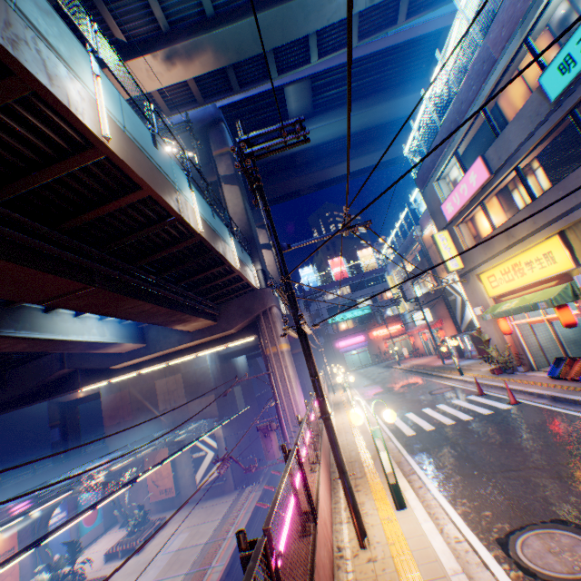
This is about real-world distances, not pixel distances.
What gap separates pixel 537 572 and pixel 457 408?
368 inches

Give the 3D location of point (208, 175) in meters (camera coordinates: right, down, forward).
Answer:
(-8.54, -11.94, 30.20)

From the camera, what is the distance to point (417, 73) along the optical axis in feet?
90.2

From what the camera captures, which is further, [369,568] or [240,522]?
[240,522]

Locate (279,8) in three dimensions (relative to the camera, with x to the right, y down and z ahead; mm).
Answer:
(-661, -16420, 16922)

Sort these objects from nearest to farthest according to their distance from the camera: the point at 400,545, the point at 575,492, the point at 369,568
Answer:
the point at 369,568 < the point at 400,545 < the point at 575,492

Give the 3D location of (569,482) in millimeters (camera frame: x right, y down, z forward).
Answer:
(5612, 3860, 5840)

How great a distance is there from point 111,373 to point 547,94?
93.5 ft

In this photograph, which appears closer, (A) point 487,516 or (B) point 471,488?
(A) point 487,516

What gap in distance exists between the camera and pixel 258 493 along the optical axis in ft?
83.1

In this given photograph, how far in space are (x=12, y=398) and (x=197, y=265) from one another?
19.7m

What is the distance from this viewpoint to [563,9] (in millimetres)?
8602

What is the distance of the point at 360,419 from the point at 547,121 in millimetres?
11185

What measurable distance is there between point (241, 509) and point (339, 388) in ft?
42.6

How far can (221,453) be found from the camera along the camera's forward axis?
2845cm

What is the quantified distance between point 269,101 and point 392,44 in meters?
11.1

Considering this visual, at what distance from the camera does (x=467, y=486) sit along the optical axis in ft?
22.1

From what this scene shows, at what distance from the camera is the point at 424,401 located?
1538 centimetres

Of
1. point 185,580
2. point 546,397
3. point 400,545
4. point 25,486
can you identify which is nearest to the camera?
point 400,545

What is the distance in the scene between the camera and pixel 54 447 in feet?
115

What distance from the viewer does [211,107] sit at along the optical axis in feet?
81.1

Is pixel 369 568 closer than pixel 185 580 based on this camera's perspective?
Yes

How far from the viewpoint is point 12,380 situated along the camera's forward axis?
21.7 metres
